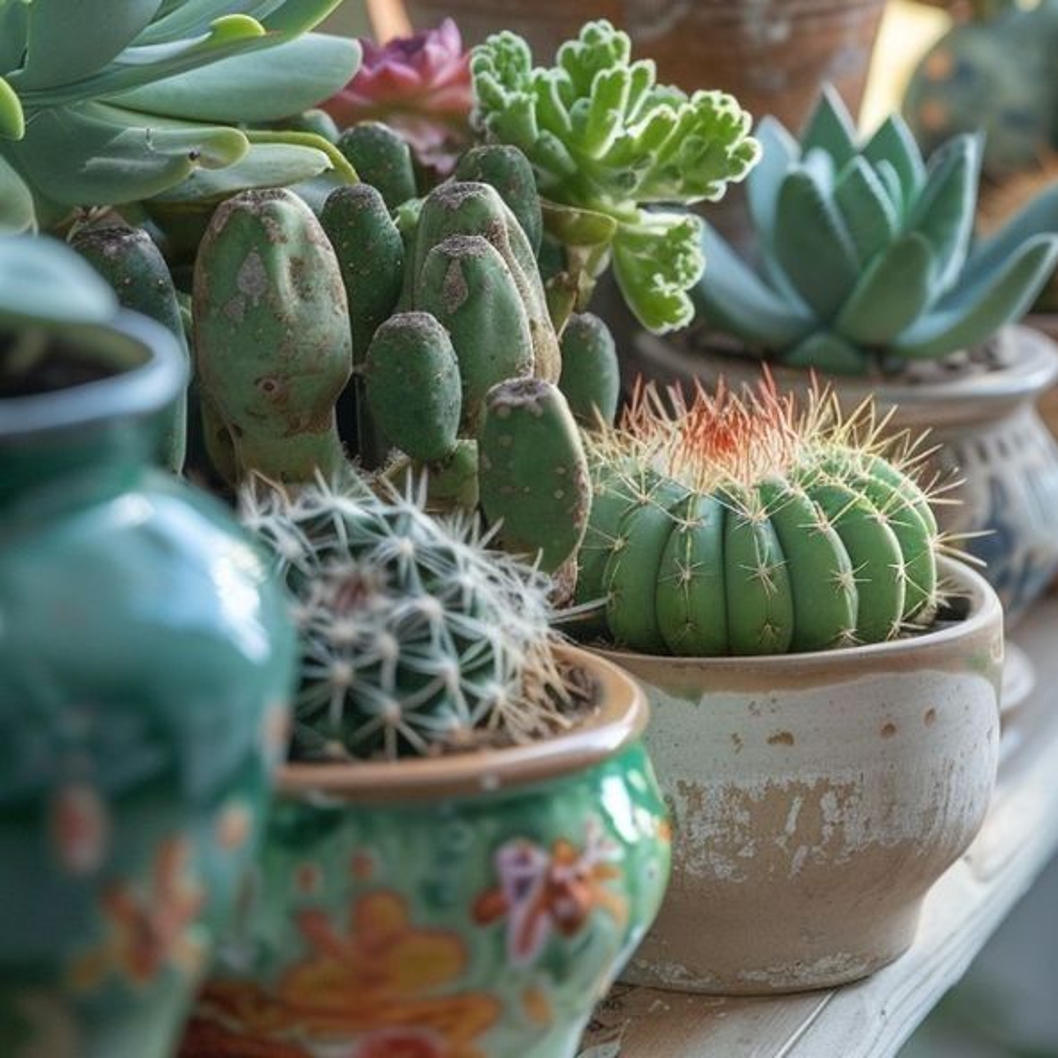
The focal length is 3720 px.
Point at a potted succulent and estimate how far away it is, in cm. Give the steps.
Position in the image: (787, 683)
Edge pixels: (740, 394), (840, 980)
Span in the image = √((840 − 740)² + (980 − 394)²) = 594 px
True span ≈ 14.1 cm
Depth = focal length × true span / span in the image = 3720 × 14.1 / 594 = 88.3 cm
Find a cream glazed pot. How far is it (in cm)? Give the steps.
Position in the image: (817, 797)
Edge pixels: (654, 983), (990, 588)
Span in the image = √((990 − 654)² + (983 − 588)²) = 519 px
True span ≈ 12.3 cm
Depth = focal length × true span / span in the image = 3720 × 12.3 / 519 = 88.2 cm
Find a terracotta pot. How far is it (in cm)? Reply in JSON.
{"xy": [662, 22], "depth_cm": 106.6}
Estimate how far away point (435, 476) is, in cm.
85.0
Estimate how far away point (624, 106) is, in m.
0.92
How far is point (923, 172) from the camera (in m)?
1.05
